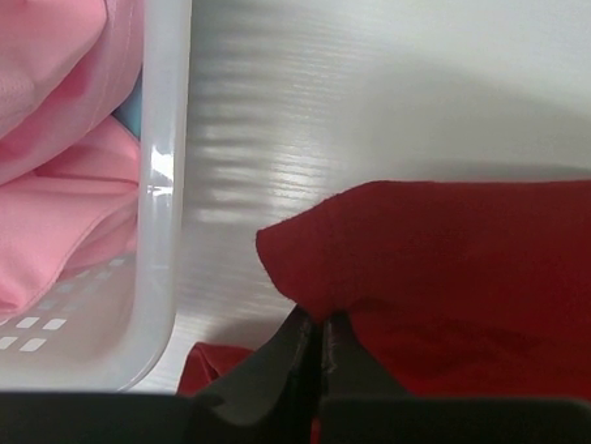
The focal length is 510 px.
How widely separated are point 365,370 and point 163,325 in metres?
0.099

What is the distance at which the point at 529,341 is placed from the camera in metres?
0.238

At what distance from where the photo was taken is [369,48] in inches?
9.91

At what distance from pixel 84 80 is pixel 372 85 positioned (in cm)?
13.0

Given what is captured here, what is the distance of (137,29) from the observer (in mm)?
200

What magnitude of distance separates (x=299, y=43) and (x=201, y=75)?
51 mm

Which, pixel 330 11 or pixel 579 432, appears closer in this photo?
pixel 579 432

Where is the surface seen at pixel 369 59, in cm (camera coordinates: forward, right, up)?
(25.2, 3.7, 8.0)

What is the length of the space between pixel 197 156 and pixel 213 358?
10.4cm

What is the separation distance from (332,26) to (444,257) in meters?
0.125

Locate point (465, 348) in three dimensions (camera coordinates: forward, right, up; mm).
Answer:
(241, 83, -61)

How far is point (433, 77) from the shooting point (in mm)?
250

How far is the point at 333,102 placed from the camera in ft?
0.841

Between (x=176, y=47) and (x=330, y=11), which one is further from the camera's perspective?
(x=330, y=11)

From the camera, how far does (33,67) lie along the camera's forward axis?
0.550 feet

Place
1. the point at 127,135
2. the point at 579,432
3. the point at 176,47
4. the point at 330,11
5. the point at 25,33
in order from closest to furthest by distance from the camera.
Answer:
the point at 579,432
the point at 176,47
the point at 25,33
the point at 127,135
the point at 330,11

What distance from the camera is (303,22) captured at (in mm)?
254

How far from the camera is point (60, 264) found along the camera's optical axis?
0.192 meters

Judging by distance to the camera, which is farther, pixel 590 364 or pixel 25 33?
pixel 590 364

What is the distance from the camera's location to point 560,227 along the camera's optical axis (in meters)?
0.224

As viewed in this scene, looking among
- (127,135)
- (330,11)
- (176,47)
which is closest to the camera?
(176,47)

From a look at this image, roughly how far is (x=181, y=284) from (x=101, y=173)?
7.9 cm

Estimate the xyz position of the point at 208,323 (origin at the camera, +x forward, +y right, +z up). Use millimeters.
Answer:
(275, -46, -54)
